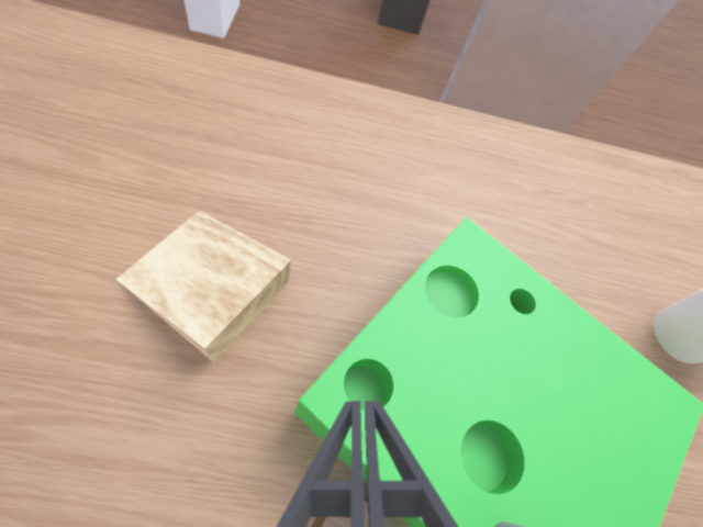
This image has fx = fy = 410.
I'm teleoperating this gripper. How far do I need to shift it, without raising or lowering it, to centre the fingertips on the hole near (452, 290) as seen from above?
9.8 centimeters
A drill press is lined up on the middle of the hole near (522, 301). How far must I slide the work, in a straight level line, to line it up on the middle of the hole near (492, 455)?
8.3 centimeters
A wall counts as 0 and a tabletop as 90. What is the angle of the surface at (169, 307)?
68°
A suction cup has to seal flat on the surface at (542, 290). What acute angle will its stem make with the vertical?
0°
